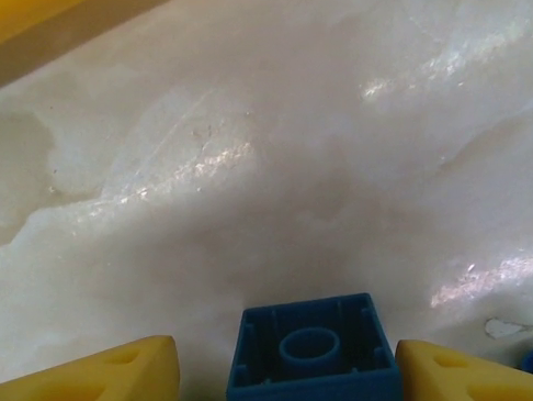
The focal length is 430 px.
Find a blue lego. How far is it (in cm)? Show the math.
Position in the image: (315, 396)
Endpoints: (227, 390), (400, 373)
Apparent size = √((400 - 227)² + (390 - 373)²) = 174 px
Real size ≈ 3.1 cm
Depth = focal length × real size / apparent size = 430 × 3.1 / 174 = 7.7 cm
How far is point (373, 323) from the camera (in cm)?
9.2
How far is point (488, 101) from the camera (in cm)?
9.5
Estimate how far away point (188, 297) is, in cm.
10.8
